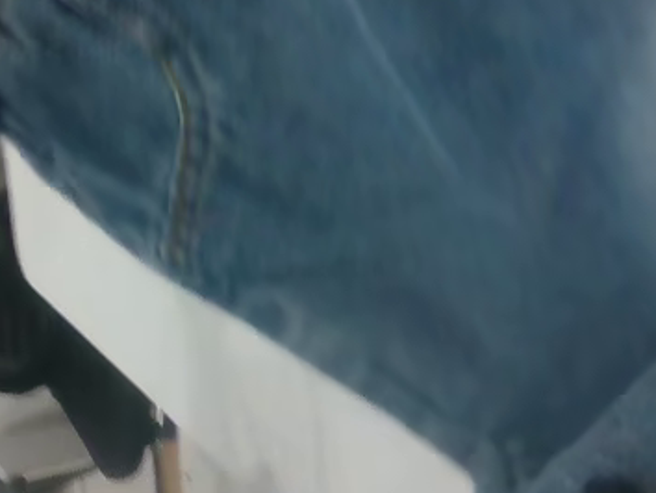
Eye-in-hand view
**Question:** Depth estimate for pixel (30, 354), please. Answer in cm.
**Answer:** 232.0 cm

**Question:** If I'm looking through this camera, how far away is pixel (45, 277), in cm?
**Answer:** 84.8 cm

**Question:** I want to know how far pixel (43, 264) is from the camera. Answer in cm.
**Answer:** 84.7 cm

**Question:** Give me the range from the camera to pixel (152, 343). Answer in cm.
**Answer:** 65.2 cm

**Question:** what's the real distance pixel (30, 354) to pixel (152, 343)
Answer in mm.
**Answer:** 1755 mm

